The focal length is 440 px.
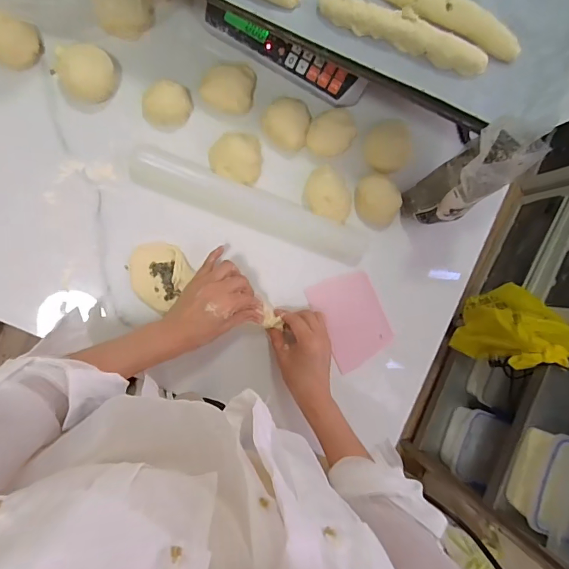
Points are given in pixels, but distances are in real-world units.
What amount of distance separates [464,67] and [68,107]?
47.5cm

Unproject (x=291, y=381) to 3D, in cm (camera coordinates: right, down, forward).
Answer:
(0.8, 11.7, 53.2)

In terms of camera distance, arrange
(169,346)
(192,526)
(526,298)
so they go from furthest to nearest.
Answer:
(526,298) > (169,346) > (192,526)

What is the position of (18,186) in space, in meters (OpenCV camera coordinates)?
(-0.323, -0.119, 0.518)

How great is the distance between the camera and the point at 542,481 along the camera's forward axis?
99.8cm

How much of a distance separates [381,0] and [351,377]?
1.533 ft

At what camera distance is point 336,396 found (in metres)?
0.604

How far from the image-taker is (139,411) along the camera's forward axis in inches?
13.42

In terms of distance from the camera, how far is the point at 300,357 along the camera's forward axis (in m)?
0.528

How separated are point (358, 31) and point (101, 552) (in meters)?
0.517

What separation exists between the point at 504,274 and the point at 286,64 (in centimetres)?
118.0

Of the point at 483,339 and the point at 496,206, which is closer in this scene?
the point at 496,206

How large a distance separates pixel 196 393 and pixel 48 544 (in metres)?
0.402

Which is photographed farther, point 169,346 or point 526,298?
point 526,298

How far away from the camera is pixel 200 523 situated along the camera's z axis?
0.228m

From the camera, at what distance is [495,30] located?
498mm

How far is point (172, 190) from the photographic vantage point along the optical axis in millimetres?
549

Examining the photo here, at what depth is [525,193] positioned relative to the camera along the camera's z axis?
1.623 m

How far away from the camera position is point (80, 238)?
0.530 metres

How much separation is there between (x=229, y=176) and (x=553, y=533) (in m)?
1.030

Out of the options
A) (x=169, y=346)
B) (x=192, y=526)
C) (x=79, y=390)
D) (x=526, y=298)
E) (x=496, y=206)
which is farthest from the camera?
(x=526, y=298)

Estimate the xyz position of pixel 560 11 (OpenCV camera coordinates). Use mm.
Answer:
(330, -327, 515)

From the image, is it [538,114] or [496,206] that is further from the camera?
[496,206]
